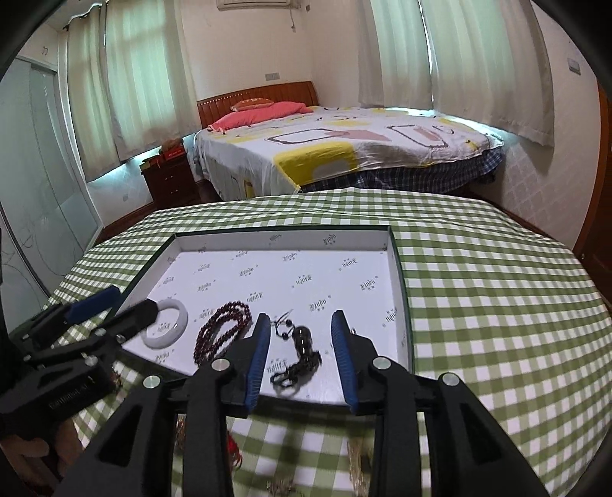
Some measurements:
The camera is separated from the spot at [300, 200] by 47cm.
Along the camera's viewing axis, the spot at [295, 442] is 14cm out.
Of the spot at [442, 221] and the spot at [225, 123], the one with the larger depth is the spot at [225, 123].
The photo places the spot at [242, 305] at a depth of 24cm.
